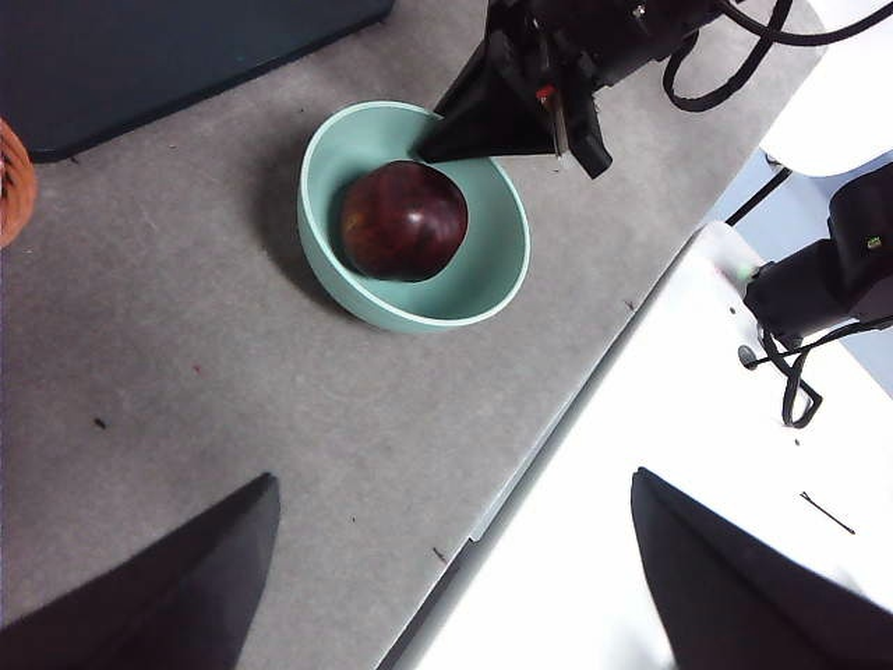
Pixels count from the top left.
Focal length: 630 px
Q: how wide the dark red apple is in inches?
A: 2.4 in.
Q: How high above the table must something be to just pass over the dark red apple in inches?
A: 2.5 in.
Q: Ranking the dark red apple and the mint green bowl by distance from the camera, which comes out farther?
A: The mint green bowl.
